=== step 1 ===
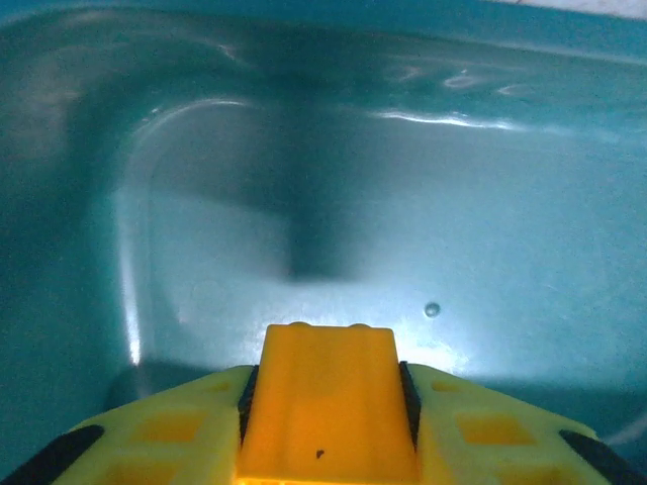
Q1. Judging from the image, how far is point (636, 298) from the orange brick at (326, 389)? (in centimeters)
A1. 12.9 cm

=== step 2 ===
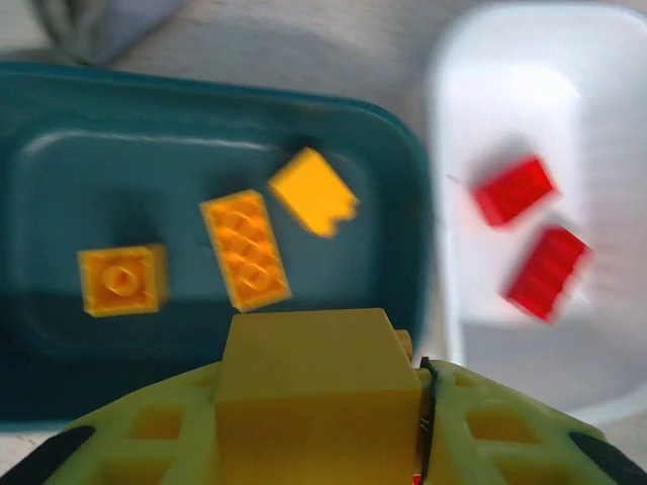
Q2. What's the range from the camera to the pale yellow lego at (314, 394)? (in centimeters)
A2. 7.2 cm

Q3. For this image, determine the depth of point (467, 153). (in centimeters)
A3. 27.9 cm

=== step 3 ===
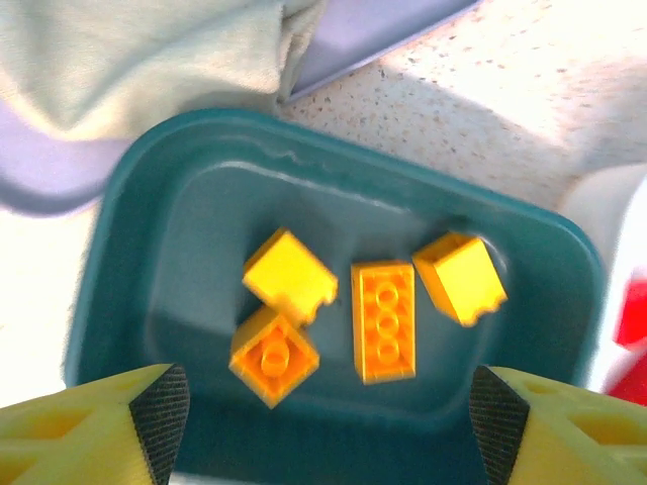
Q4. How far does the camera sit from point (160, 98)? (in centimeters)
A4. 17.1 cm

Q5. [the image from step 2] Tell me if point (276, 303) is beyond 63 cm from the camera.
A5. no

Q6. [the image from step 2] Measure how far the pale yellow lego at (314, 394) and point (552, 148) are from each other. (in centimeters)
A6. 29.7 cm

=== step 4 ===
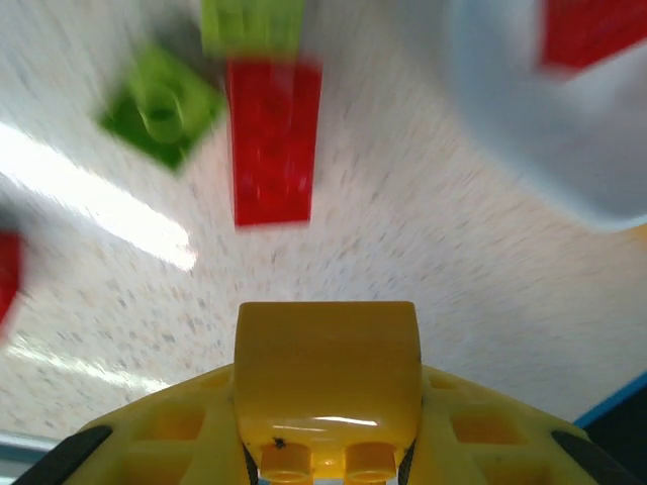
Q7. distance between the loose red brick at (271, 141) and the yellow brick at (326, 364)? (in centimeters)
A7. 9.9 cm

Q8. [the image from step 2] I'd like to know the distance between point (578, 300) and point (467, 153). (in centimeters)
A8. 14.7 cm

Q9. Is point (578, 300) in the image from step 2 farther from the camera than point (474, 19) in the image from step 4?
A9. yes

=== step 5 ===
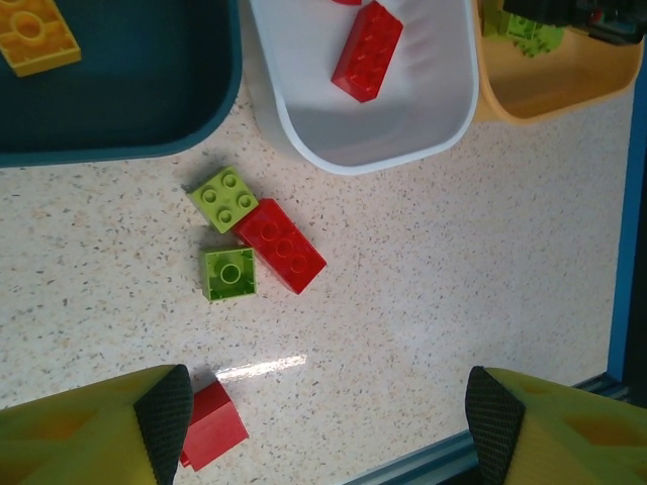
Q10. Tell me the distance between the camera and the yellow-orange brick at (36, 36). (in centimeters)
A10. 19.0 cm

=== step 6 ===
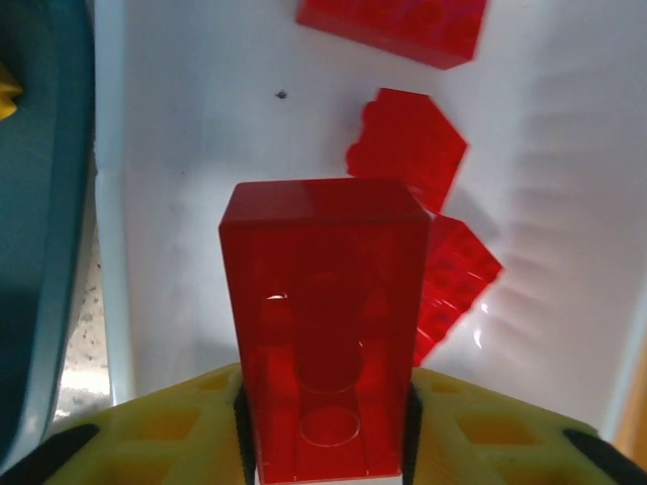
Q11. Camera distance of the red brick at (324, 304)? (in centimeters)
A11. 7.0 cm

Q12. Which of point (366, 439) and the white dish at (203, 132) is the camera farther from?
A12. the white dish at (203, 132)

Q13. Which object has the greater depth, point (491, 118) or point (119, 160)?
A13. point (491, 118)

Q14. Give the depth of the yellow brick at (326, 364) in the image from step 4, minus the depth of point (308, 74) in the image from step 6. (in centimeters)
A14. -7.9 cm

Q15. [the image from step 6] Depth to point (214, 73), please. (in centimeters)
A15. 13.6 cm

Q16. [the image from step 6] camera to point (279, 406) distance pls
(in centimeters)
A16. 7.8 cm

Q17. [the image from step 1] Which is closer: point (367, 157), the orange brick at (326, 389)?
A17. the orange brick at (326, 389)

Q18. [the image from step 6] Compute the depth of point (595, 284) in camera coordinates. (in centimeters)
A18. 14.3 cm

